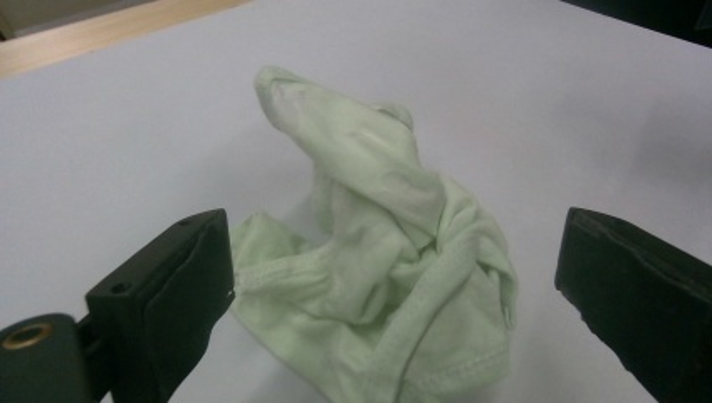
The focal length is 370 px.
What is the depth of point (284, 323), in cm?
14.9
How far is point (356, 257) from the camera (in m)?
0.135
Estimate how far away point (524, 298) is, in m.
0.165
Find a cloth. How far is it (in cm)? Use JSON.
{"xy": [395, 252], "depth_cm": 12.8}
